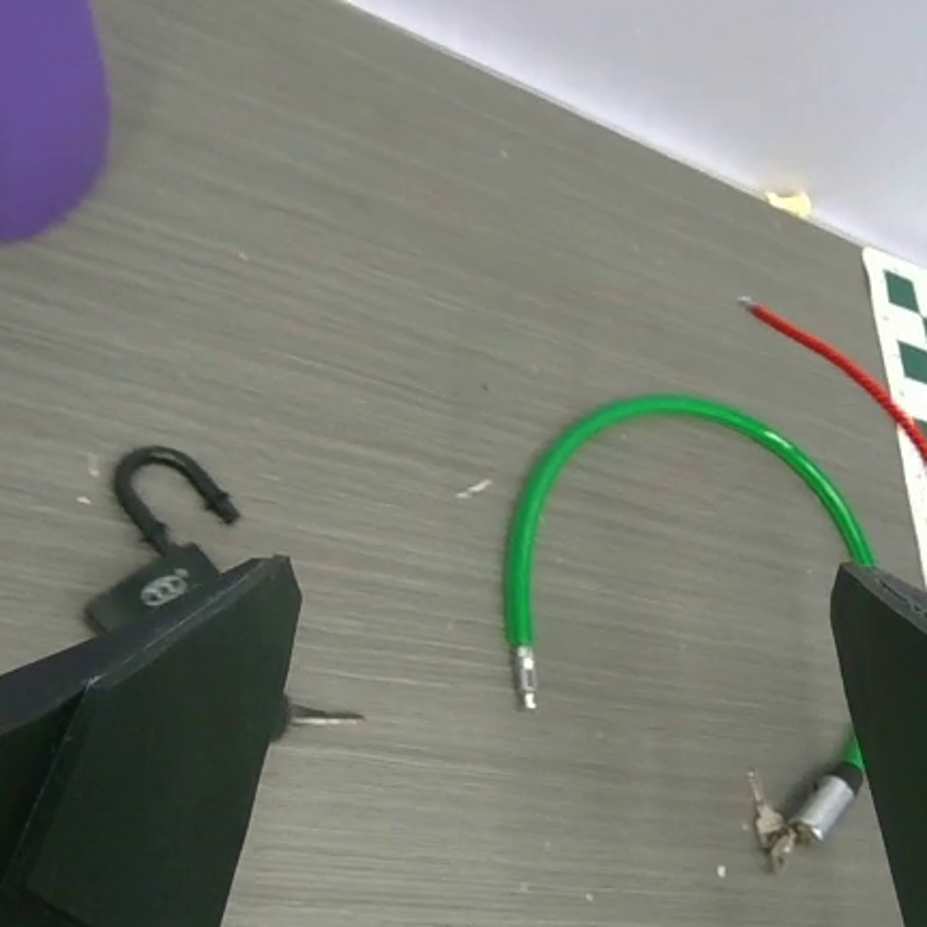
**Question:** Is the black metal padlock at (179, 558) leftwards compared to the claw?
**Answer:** Yes

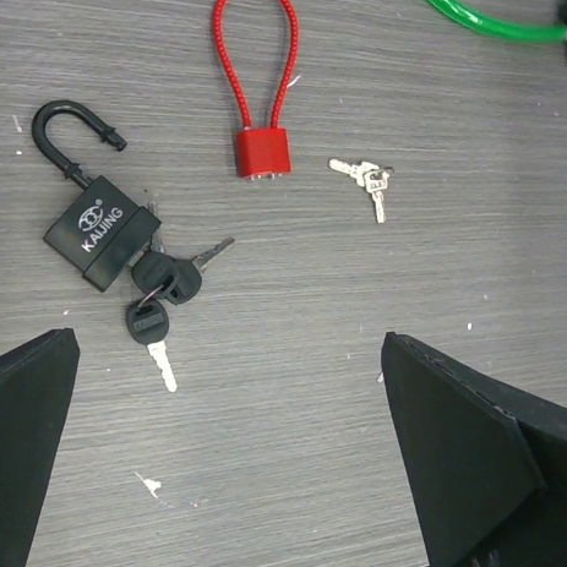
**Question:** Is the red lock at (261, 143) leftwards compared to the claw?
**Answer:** No

